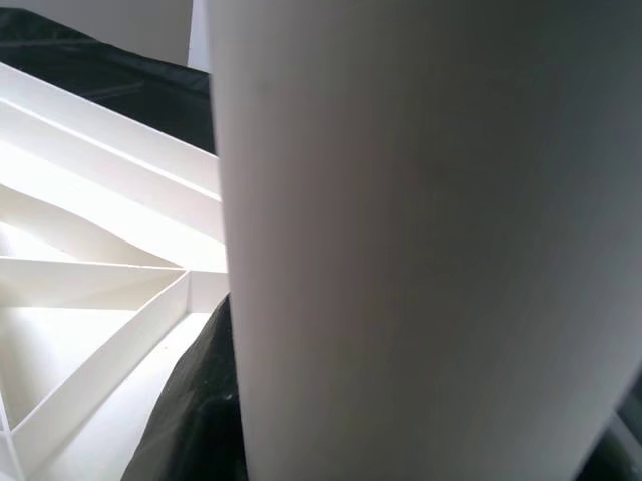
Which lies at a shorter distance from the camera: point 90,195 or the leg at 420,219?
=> The leg at 420,219
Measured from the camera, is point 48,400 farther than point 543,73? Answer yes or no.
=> Yes
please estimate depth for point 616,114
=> Approx. 4.6 cm
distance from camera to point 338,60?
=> Approx. 4.8 cm
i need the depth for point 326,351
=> Approx. 5.9 cm
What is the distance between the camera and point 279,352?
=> Approx. 6.2 cm
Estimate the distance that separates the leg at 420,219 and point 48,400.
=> Approx. 17.2 cm
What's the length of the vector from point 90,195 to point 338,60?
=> Approx. 27.6 cm
